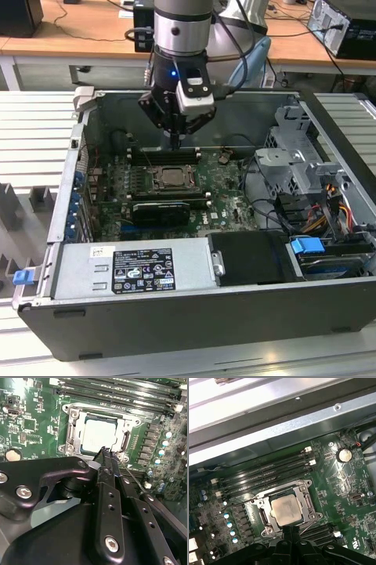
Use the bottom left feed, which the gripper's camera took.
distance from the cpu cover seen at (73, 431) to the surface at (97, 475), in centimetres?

Close to 12.8 cm.

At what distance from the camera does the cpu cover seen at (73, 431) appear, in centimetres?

Around 22.5 cm.

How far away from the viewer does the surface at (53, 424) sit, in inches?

Estimated at 8.9 in.

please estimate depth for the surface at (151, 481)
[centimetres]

The surface at (151, 481) sits about 25.1 cm away.

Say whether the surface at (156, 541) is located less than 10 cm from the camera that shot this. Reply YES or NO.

YES.

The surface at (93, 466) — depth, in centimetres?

Its depth is about 12.8 cm.

